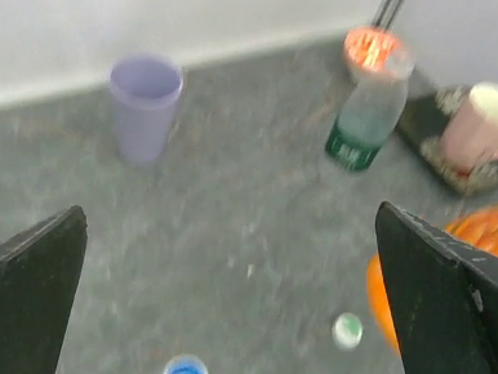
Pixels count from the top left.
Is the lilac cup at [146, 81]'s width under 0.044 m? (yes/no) No
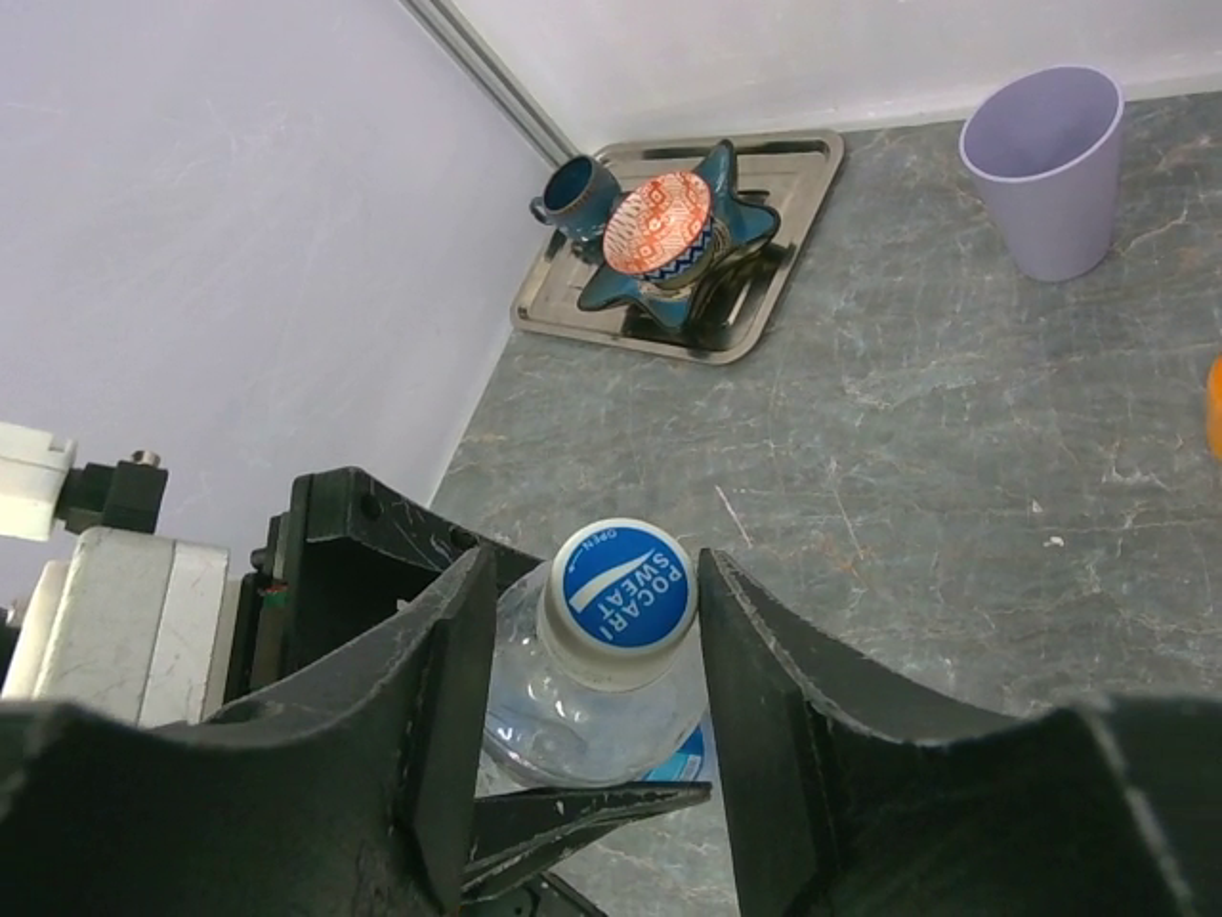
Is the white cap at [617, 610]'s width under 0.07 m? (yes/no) Yes
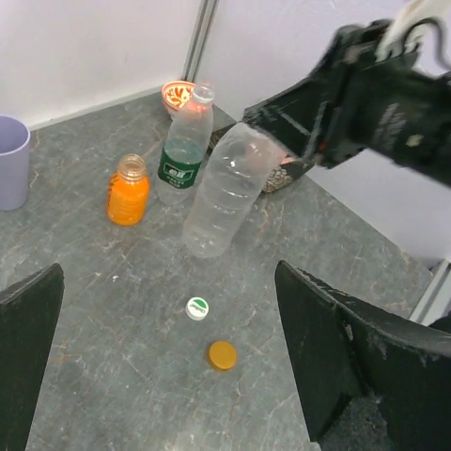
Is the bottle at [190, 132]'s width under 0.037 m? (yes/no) No
